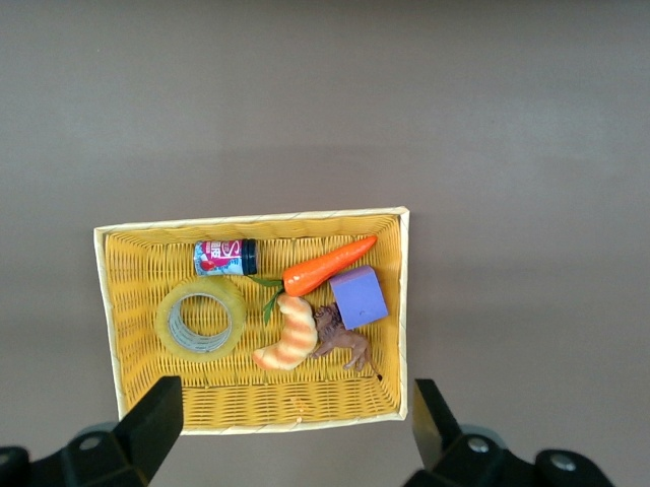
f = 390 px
If you need the longer item, which of the yellow basket located at (231, 396) or the purple block located at (358, 291) should you not choose? Answer: The purple block
If the image were flipped only top to bottom, which side of the tape would the purple block located at (358, 291) be on, right or left? Answer: Right
For a close-range photo scan at the same distance, which of the purple block located at (358, 291) or the yellow basket located at (231, 396) would take more shots to cover completely? Answer: The yellow basket
Putting the purple block located at (358, 291) and the tape in a lunchbox without changing their sideways order in the image, on which side does the tape end up: right or left? Answer: Left
